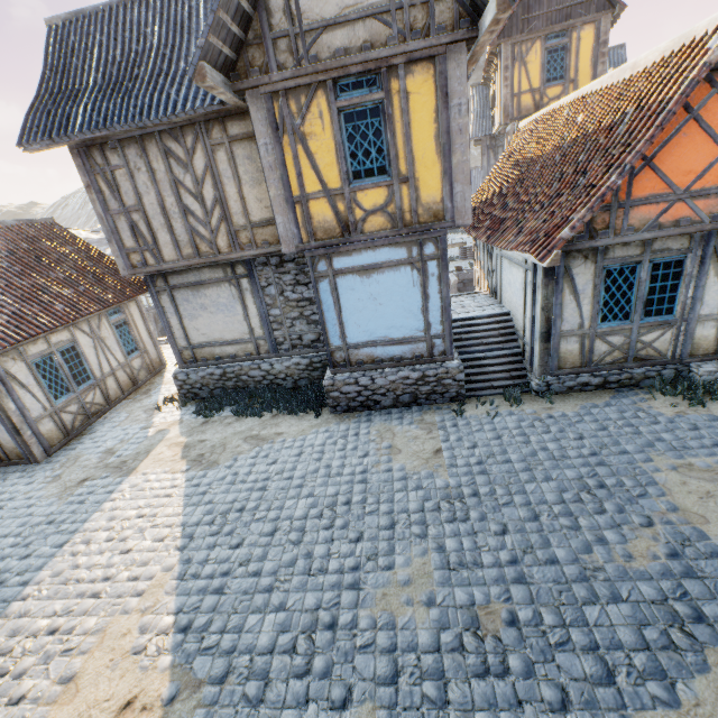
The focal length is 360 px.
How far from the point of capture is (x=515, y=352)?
912cm

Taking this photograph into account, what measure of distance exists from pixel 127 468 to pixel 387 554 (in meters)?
6.62

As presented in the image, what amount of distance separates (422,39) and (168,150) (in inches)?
224

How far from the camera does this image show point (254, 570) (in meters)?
5.42

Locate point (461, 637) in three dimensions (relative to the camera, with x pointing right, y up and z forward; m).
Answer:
(1.20, -3.25, 4.18)

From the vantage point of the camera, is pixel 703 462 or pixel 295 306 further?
pixel 295 306

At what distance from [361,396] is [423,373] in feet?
5.30

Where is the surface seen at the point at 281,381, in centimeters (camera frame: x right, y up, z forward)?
(-233, -69, 1072)

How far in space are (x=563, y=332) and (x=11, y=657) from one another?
10.7 meters

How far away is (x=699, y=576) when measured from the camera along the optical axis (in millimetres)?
4375

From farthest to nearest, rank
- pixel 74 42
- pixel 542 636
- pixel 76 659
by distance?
1. pixel 74 42
2. pixel 76 659
3. pixel 542 636

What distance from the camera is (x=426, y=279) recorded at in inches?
309

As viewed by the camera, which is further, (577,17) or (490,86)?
(490,86)

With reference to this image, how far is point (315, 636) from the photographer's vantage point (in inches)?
175

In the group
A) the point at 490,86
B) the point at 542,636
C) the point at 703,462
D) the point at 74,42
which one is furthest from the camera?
the point at 490,86

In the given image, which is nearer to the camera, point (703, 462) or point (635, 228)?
point (703, 462)

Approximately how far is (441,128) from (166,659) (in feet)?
30.3

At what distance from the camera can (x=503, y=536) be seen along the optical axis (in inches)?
208

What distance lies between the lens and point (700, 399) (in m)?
7.20

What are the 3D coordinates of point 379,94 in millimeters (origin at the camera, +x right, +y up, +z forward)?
(380, 4838, 6574)

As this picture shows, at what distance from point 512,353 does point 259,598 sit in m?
7.55

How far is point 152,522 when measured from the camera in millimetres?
6684

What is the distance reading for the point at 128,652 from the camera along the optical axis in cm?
463
